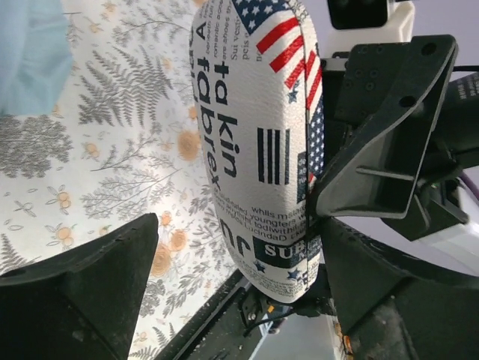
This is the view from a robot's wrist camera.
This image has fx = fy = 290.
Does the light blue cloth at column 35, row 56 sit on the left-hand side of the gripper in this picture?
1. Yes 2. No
1
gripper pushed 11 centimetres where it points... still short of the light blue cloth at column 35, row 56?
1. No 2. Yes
2
